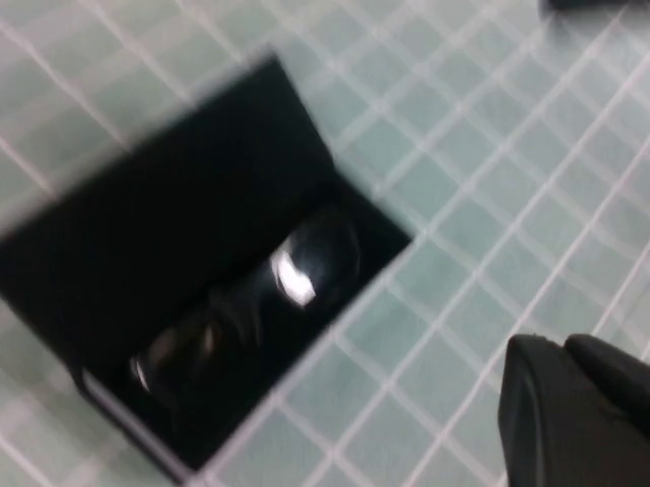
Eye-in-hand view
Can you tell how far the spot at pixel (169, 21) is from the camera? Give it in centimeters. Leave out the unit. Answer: 36.8
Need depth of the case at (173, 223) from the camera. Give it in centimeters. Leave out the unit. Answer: 26.4
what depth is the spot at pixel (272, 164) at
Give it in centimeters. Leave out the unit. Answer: 29.5
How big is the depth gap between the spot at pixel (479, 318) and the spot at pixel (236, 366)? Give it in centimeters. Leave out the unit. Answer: 8.8
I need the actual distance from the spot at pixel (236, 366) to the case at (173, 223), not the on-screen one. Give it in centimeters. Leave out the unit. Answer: 6.8
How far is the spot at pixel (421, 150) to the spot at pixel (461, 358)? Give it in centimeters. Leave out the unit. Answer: 13.3
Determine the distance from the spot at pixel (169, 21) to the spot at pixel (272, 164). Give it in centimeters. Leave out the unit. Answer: 13.8
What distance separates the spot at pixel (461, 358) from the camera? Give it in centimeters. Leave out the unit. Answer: 34.1
